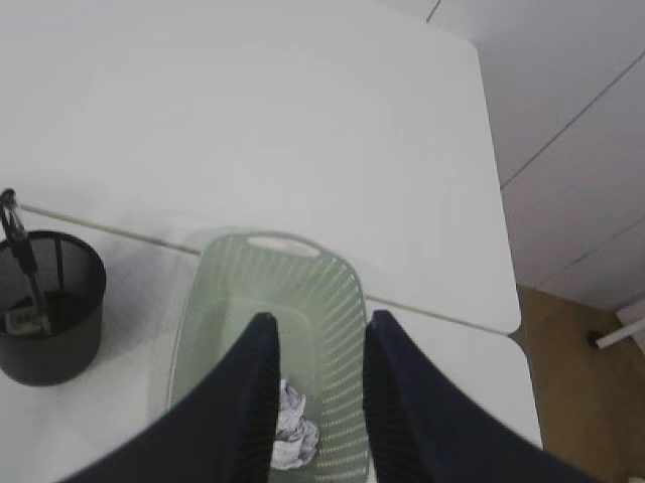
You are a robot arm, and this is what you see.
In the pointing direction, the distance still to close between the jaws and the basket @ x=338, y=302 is 30 cm.
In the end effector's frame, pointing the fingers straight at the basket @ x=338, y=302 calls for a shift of 2 cm to the right and 20 cm down.
